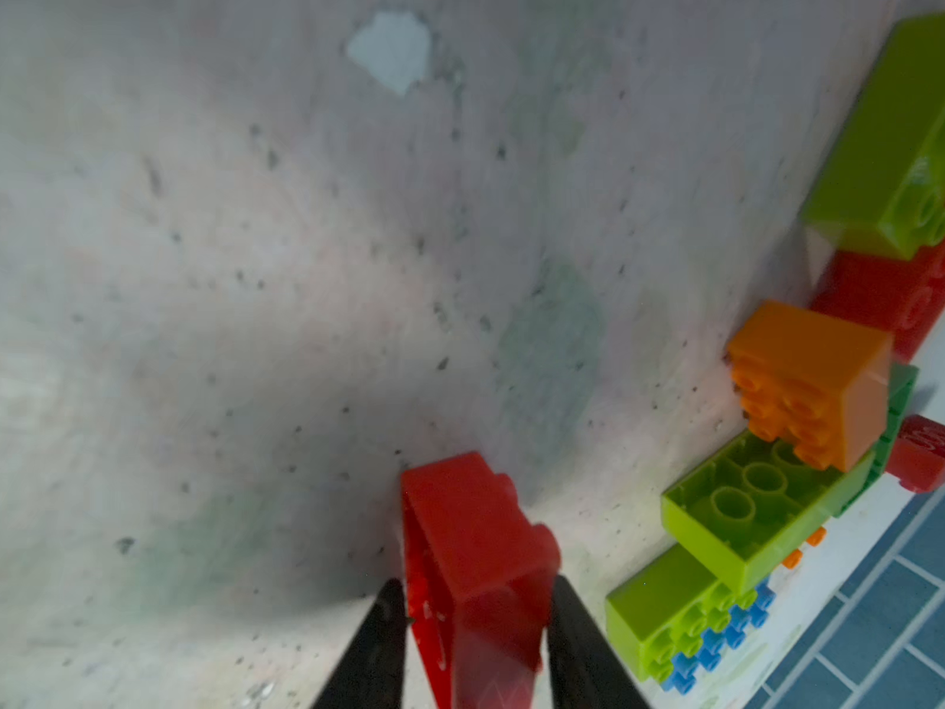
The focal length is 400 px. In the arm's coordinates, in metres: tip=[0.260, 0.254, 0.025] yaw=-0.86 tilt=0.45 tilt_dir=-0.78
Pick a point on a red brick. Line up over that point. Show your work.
Red brick: at (478, 539)
Going straight down, the gripper lands at: (469, 593)
Error right in the image ≈ -0.003 m
Error up in the image ≈ 0.027 m
Image right, in the arm's axes = (cos(yaw), sin(yaw)) = (cos(-0.86), sin(-0.86)) = (0.652, -0.758)
Image up, in the arm's axes = (-sin(yaw), cos(yaw)) = (0.758, 0.652)
Move = error right · image right + error up · image up = -0.003 · (0.652, -0.758) + 0.027 · (0.758, 0.652) = (0.019, 0.020) m
New position = tip + move = (0.260, 0.254) + (0.019, 0.020) = (0.279, 0.274) m
Distance to move = √(0.019² + 0.020²) = 0.028 m
Lined up before the move (within 0.02 m)? 0.028 ≥ 0.02, so no
